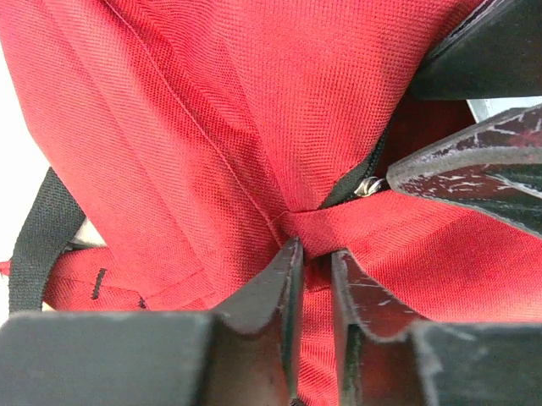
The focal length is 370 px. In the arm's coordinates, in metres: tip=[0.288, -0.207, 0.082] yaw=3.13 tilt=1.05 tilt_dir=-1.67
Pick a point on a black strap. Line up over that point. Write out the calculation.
Black strap: at (57, 216)
Where the gripper would land: (316, 250)
Gap right in the image ≈ -0.125 m
Gap up in the image ≈ 0.018 m
Image right, in the arm's axes = (cos(yaw), sin(yaw)) = (cos(3.13), sin(3.13)) = (-1.000, 0.012)
Image up, in the arm's axes = (-sin(yaw), cos(yaw)) = (-0.012, -1.000)
Move = gap right · image right + gap up · image up = -0.125 · (-1.000, 0.012) + 0.018 · (-0.012, -1.000) = (0.125, -0.019) m
Goal = tip + move = (0.288, -0.207) + (0.125, -0.019) = (0.413, -0.226) m
Length of the move = √(0.125² + (-0.019)²) = 0.126 m
Already lined up (within 0.02 m)? 0.126 ≥ 0.02, so no
